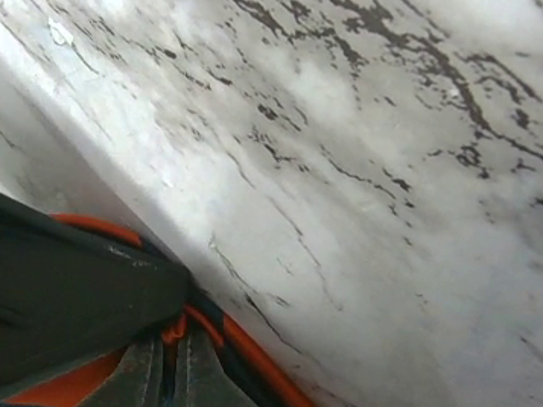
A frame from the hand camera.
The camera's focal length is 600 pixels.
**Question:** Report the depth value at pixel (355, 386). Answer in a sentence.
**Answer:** Seen from the camera, pixel (355, 386) lies at a depth of 11.7 cm.

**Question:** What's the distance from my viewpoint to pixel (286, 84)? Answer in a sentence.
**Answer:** The distance between the lens and pixel (286, 84) is 8.3 cm.

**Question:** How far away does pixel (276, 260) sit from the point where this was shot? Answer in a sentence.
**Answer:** Pixel (276, 260) lies at roughly 10.9 cm from the camera.

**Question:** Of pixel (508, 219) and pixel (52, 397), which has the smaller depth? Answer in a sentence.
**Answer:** Weighing pixel (508, 219) against pixel (52, 397) for camera distance, the nearer is pixel (508, 219).

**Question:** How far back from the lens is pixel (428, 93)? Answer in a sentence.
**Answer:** Pixel (428, 93) appears at a camera distance of 7.0 cm.

